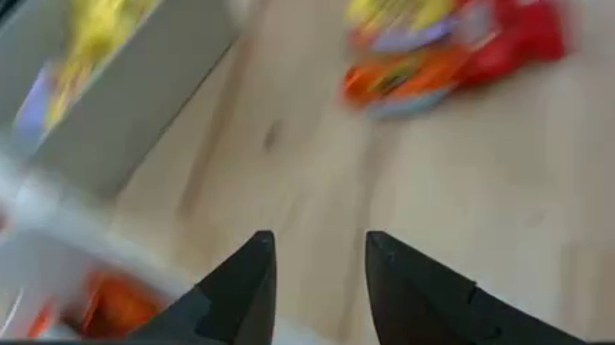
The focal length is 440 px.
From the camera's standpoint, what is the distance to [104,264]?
0.249 metres

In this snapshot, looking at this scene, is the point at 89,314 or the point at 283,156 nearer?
the point at 89,314

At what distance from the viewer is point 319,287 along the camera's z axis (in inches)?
9.77

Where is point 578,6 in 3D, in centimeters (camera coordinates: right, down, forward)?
(17.3, -10.7, 29.1)

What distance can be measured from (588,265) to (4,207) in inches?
14.70

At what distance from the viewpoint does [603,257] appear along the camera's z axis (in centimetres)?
23.0

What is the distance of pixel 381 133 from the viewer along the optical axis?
279 millimetres

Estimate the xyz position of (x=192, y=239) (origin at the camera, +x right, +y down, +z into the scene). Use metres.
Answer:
(-0.073, 0.042, 0.273)

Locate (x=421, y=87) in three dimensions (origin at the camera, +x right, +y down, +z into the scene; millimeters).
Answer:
(68, -51, 269)

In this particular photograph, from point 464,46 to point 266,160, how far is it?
0.142 m

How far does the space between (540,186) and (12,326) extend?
292 millimetres

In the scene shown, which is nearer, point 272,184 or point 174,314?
point 174,314

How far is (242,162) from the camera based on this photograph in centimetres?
28.9

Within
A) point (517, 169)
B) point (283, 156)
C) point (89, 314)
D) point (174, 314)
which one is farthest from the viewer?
point (283, 156)

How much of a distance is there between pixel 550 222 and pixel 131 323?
0.232 m

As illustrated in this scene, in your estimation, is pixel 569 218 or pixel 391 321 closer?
pixel 391 321

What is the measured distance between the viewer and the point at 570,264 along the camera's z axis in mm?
231

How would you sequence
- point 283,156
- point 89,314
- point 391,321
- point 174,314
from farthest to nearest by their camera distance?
point 283,156 → point 89,314 → point 391,321 → point 174,314

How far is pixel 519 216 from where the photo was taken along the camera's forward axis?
24.5 centimetres

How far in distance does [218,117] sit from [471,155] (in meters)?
0.166

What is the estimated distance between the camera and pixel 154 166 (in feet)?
0.983

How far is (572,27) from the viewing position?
0.936ft

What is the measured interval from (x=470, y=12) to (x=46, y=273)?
0.294 m
